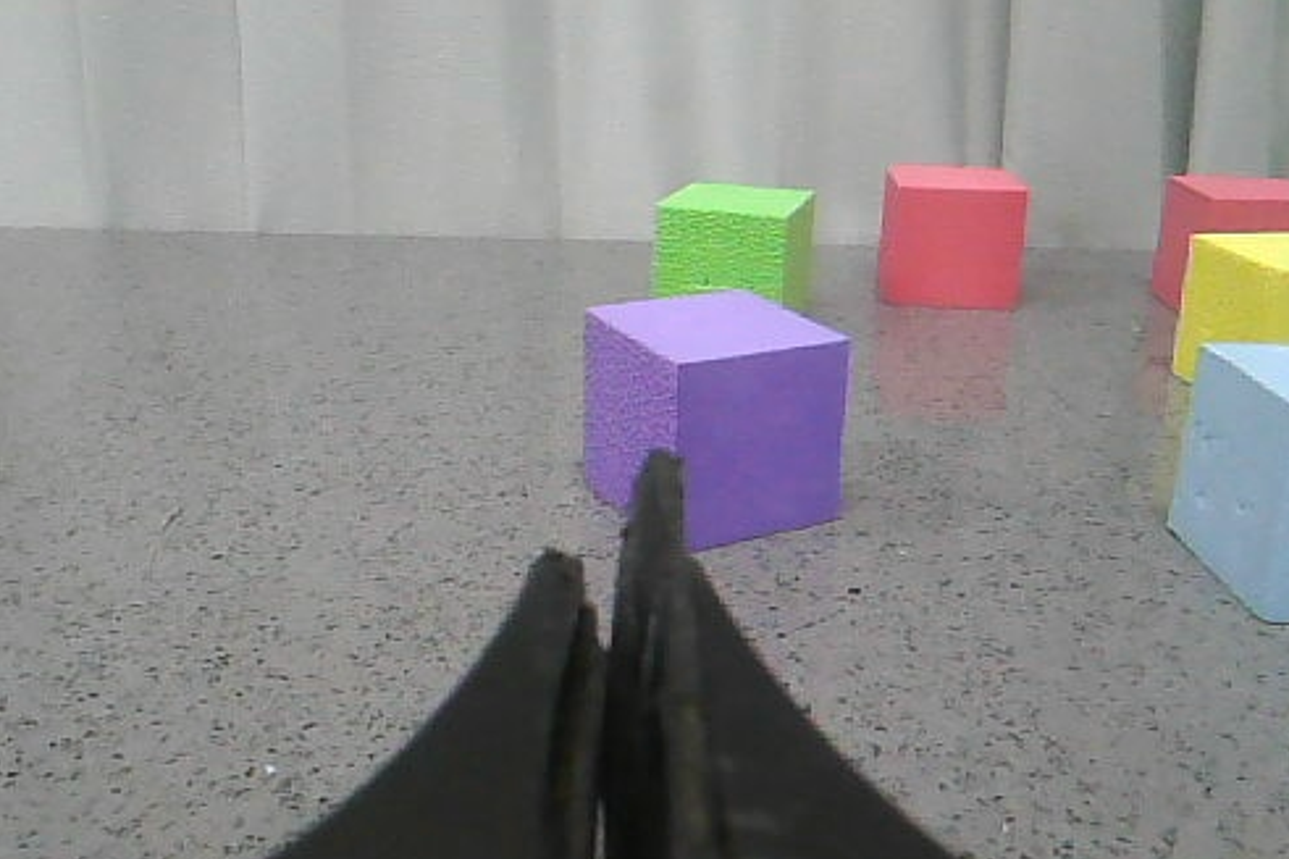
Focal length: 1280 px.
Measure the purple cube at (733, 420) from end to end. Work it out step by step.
True size: about 8.1 cm
Endpoints: (586, 420), (844, 420)
Apparent size = 844 - 586 = 258 px
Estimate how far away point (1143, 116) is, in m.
0.74
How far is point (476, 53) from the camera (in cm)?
73.5
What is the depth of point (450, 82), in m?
0.74
